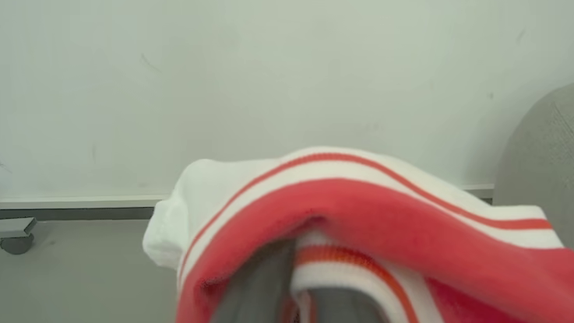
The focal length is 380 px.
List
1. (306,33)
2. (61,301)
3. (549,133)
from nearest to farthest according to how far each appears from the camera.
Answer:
(549,133)
(306,33)
(61,301)

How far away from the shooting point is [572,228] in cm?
33.3

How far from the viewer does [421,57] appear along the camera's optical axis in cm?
58.0

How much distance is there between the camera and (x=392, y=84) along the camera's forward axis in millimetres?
614

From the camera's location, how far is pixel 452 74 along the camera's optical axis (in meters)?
0.58

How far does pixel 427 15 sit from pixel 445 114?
0.547 ft

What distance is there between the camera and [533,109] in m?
0.47

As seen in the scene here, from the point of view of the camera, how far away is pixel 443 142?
2.144 ft

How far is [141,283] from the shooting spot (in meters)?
0.77

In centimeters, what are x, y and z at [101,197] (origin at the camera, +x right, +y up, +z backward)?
(-42.1, -8.3, -90.0)

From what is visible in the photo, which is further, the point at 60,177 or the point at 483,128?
the point at 60,177

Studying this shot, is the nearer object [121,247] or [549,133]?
[549,133]

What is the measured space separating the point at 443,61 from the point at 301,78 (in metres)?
0.23

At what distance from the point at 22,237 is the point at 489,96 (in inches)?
39.52

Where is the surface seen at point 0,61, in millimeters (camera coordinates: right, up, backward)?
(-527, 185, -736)

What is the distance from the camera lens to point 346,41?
0.59 metres

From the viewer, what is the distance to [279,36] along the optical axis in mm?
608

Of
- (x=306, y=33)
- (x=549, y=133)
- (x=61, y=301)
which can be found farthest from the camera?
(x=61, y=301)

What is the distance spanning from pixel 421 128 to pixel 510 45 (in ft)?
0.59

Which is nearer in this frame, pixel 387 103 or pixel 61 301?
pixel 387 103

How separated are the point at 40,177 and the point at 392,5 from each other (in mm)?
836

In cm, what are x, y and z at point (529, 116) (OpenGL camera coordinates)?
(31.2, 5.8, -47.1)

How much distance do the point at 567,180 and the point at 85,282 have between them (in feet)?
2.78
